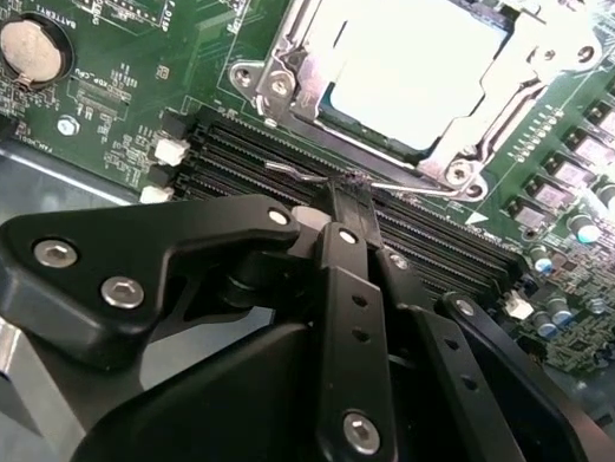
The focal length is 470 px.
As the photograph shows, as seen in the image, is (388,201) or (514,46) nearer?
(514,46)

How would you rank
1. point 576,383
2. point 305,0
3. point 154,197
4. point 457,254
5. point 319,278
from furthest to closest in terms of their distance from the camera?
point 576,383, point 457,254, point 154,197, point 305,0, point 319,278

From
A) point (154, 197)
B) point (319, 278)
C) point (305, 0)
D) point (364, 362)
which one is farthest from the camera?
point (154, 197)

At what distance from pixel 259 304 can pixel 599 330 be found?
179mm

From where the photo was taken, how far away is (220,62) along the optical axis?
6.14 inches

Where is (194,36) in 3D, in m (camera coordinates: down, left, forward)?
(-0.063, 0.037, 0.152)

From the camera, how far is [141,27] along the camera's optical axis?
151 millimetres

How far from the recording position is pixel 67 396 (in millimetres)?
65

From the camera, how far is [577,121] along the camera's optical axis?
15.9cm

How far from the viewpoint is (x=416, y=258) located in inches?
7.63

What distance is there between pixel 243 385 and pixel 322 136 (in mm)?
112

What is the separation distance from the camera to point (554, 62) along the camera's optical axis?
14.4 centimetres

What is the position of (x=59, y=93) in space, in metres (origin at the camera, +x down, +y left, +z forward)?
(-0.049, 0.089, 0.166)

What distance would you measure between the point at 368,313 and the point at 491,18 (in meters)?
0.10

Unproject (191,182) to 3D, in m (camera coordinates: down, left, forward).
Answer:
(-0.018, 0.043, 0.175)

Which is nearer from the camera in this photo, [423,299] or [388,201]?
[423,299]

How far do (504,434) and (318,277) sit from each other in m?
0.05

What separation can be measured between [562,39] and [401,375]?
117 millimetres

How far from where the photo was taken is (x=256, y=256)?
0.11 meters

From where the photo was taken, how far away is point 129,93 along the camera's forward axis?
16.4 centimetres

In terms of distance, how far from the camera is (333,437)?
6.1 cm

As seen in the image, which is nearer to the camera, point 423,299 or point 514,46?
point 423,299

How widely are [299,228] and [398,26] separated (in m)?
0.07
